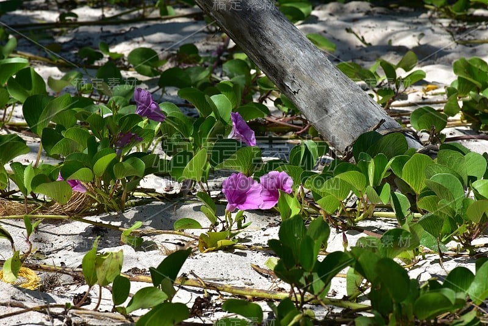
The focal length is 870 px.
From where the picture was taken, the purple morning glory flower @ (241, 192) is about 1.080 m away.
The purple morning glory flower @ (241, 192) measures 0.055 m across.
